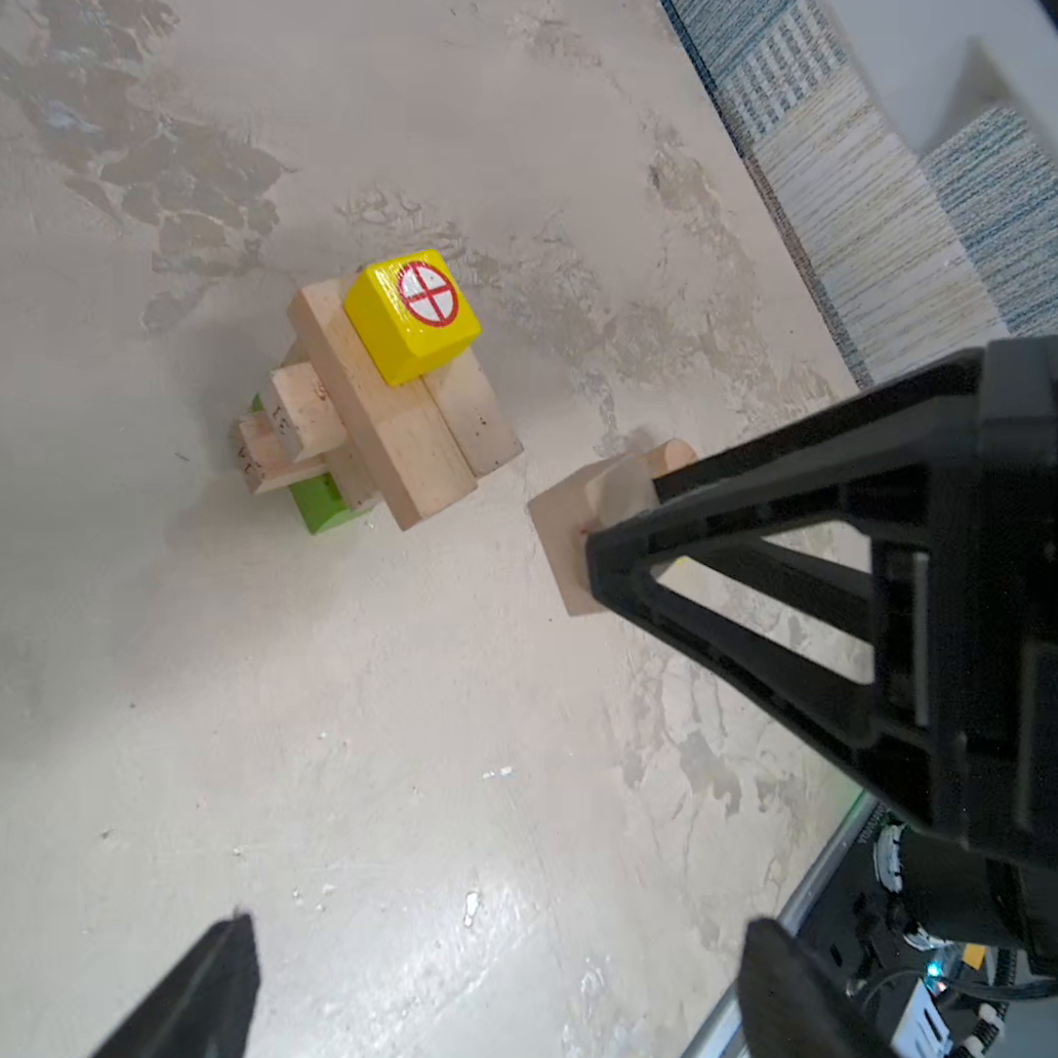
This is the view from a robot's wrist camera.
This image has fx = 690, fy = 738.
Is the red-marked yellow cube more than 50 millimetres wide, edge to edge? Format: JSON

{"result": false}

Need depth of the red-marked yellow cube from the camera. In millimetres, please. Format: JSON

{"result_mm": 200}

